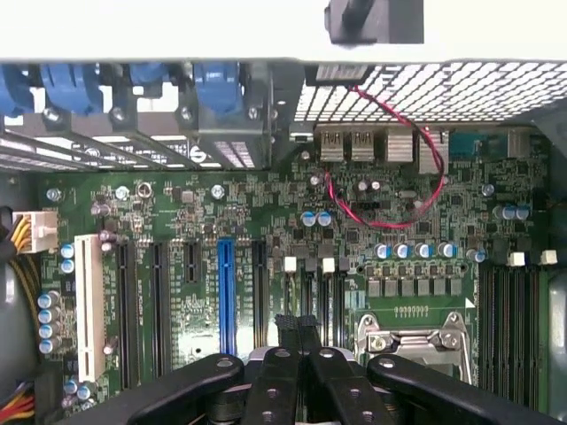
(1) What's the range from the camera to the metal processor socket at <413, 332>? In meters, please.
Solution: 0.218 meters
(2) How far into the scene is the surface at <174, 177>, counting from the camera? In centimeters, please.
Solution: 21.6 centimeters
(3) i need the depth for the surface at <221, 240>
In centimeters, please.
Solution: 20.8 centimeters
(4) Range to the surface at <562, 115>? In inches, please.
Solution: 6.1 inches
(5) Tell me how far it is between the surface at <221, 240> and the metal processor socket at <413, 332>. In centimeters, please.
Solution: 13.3 centimeters
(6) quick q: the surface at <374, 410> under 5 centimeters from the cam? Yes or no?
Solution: No
